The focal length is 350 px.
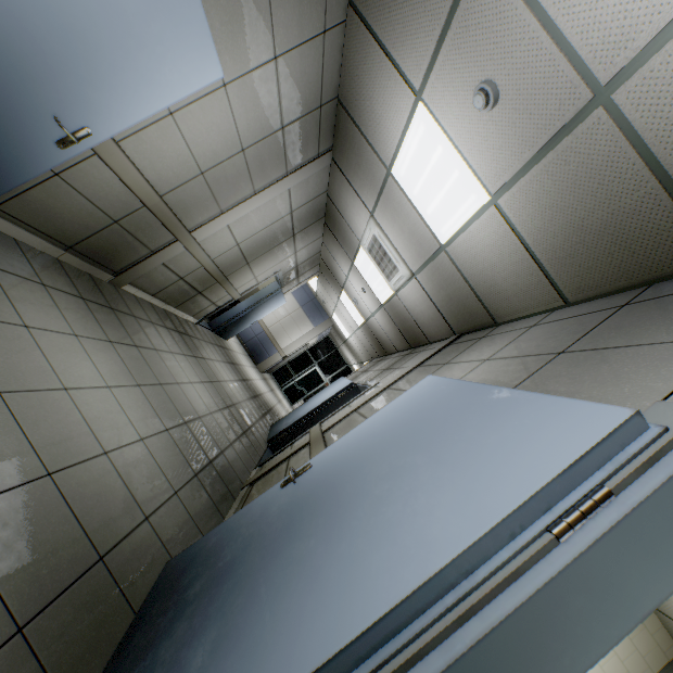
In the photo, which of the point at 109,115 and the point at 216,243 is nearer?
the point at 109,115

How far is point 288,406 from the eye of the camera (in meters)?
14.6

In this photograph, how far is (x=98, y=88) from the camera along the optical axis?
2074 mm

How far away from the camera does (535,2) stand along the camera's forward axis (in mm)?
1728

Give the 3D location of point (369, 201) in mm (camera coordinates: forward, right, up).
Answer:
(4546, 430, 1762)

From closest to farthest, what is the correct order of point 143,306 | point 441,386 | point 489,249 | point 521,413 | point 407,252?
1. point 521,413
2. point 441,386
3. point 489,249
4. point 407,252
5. point 143,306

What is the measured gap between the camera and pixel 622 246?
2.04m

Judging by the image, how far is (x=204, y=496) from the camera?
3.11 m

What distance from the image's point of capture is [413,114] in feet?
9.61

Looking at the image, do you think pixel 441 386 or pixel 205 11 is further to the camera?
pixel 205 11

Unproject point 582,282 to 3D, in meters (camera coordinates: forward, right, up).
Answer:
(2.42, 1.70, 0.37)

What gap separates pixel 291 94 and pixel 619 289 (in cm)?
321

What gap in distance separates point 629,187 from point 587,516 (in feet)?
5.96

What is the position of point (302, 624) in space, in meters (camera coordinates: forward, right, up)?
(0.96, -0.10, -0.80)

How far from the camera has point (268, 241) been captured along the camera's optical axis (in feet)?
19.8

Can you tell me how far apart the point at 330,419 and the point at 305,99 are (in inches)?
150

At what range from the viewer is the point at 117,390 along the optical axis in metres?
2.87

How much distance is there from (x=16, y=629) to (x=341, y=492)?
1263 millimetres

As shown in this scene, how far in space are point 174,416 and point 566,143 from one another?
388cm

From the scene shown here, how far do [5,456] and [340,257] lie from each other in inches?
247

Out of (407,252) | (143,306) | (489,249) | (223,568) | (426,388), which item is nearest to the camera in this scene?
(223,568)

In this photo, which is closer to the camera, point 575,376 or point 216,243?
point 575,376

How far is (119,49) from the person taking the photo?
77.8 inches
